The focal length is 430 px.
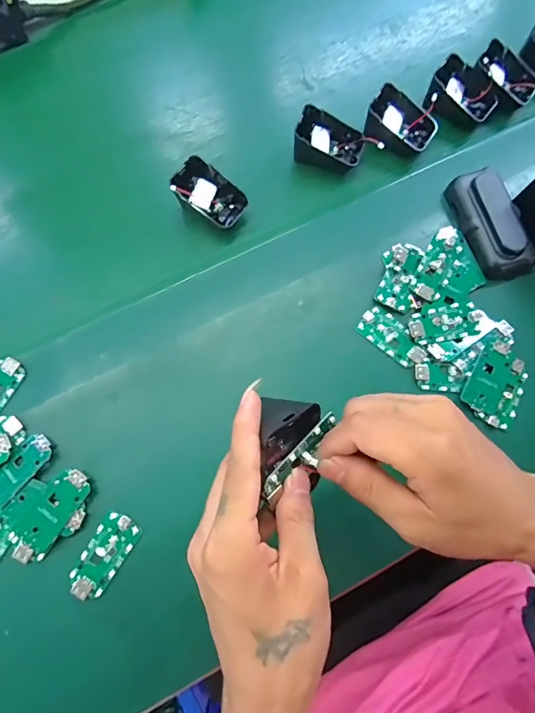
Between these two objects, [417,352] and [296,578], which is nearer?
[296,578]

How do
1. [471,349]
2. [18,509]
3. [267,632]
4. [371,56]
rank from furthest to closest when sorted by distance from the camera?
[371,56]
[471,349]
[18,509]
[267,632]

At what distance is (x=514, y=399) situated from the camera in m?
0.370

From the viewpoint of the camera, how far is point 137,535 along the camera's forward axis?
340 millimetres

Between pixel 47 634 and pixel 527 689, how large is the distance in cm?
37.9

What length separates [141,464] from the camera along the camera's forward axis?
0.357 metres

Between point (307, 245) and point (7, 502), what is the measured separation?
349 mm

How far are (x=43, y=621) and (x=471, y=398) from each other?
15.22 inches

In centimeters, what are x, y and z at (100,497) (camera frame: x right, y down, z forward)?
(-13.6, 11.5, 34.7)

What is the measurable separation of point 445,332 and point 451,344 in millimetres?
12

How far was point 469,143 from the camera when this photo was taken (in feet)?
1.507

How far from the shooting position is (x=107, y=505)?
0.346 meters

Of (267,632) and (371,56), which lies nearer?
(267,632)

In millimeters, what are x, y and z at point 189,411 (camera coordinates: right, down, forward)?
(-68, 48, 370)

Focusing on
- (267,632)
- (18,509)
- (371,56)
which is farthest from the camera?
(371,56)

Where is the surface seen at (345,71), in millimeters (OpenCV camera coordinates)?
(88, -323, 482)

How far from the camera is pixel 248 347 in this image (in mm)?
377

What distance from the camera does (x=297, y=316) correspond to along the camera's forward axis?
15.27 inches

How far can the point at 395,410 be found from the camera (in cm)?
23.0

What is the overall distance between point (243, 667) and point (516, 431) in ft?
0.952

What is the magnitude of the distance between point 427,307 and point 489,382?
8.4 centimetres

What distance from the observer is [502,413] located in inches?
14.44
